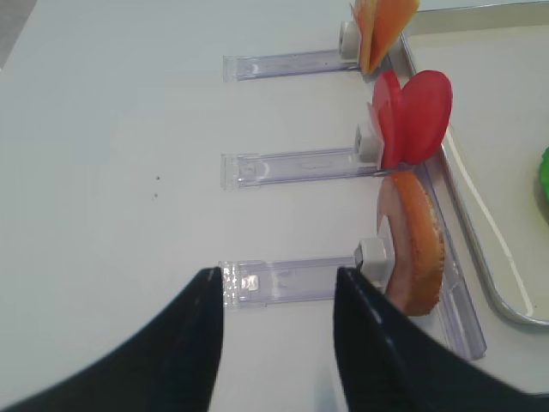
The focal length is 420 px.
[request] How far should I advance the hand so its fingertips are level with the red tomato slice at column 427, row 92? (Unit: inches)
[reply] Still 9.3 inches.
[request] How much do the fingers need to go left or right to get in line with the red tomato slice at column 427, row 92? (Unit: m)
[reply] Probably 0.123 meters right.
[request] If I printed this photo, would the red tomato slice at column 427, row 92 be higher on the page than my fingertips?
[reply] Yes.
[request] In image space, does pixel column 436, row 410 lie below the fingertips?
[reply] Yes.
